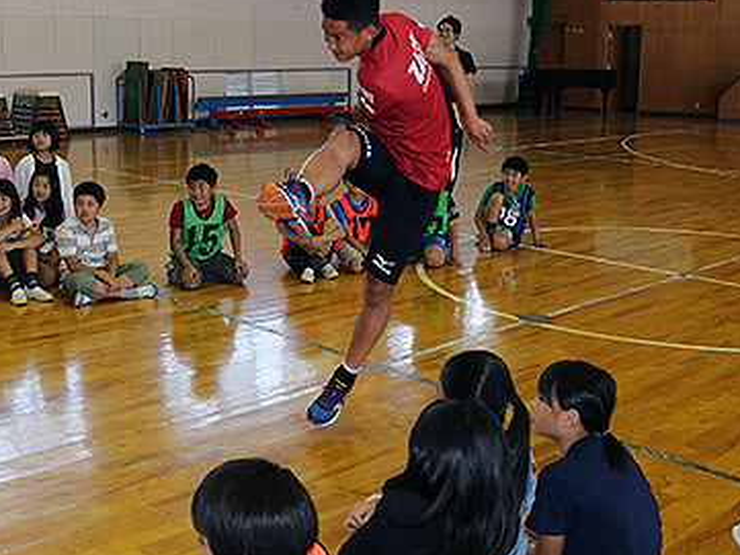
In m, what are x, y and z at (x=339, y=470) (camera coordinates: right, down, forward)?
(-0.11, 0.69, 3.75)

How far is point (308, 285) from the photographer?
661 centimetres

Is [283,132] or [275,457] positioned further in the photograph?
[283,132]

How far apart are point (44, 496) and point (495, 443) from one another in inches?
78.6

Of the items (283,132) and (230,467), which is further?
(283,132)

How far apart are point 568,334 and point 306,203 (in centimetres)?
210

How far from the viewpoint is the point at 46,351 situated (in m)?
5.08

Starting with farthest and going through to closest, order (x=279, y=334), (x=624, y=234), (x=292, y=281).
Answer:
(x=624, y=234) > (x=292, y=281) > (x=279, y=334)

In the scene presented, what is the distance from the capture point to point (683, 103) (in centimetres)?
2119

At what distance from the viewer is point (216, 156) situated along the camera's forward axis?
12592 mm

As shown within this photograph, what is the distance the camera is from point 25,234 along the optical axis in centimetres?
618

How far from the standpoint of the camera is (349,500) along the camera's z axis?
349cm

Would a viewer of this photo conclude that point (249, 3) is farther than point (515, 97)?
No

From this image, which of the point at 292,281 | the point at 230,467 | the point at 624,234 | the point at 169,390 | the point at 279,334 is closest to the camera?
the point at 230,467

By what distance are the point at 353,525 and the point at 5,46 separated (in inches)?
509

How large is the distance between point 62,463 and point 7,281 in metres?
2.65

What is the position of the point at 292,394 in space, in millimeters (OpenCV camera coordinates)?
(-341, 507, 4546)

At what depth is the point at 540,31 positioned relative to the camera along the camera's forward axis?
74.8 ft

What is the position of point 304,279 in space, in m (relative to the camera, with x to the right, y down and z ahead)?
(-0.42, 0.01, 6.68)

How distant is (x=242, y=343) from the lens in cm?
529

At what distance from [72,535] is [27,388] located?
149cm

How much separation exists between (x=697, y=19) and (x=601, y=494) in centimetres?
1980

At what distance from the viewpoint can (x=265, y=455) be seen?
3836 mm
